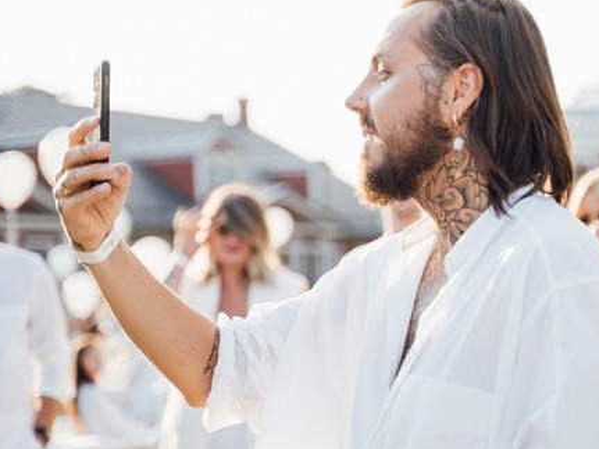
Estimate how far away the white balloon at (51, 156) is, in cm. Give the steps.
Opposite edges: (67, 127), (49, 184)
Real size ~ 34.8 cm
Size in the image = sqrt((67 - 49)**2 + (184 - 127)**2) = 60 px
Focal length ~ 1270 px
Depth = focal length * real size / size in the image = 1270 * 34.8 / 60 = 736.6 cm
